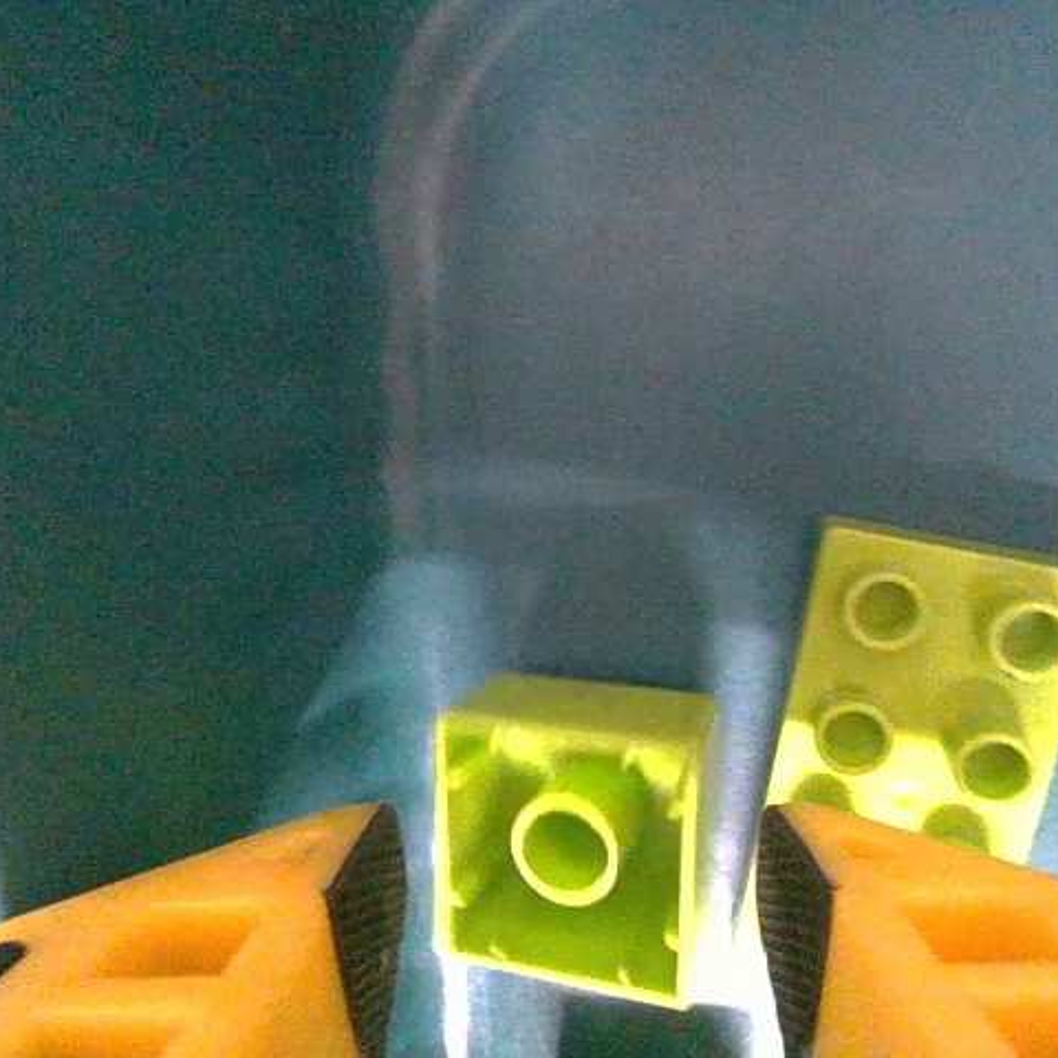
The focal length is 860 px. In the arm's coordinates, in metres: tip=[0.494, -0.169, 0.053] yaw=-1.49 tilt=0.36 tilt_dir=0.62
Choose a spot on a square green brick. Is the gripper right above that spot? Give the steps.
Square green brick: pixel (576, 834)
Where the gripper would land: (583, 833)
Error right in the picture ~ -0.002 m
Error up in the picture ~ -0.004 m
Picture right, in the arm's axes = (cos(yaw), sin(yaw)) = (cos(-1.49), sin(-1.49)) = (0.081, -0.997)
Picture up, in the arm's axes = (-sin(yaw), cos(yaw)) = (0.997, 0.081)
Move = error right * picture right + error up * picture up = -0.002 * (0.081, -0.997) + (-0.004) * (0.997, 0.081) = (-0.004, 0.002) m
Goal = tip + move = (0.494, -0.169) + (-0.004, 0.002) = (0.490, -0.167) m
Length of the move = sqrt((-0.004)**2 + 0.002**2) = 0.004 m
Lined up (within 0.02 m)? 0.004 < 0.02, so yes
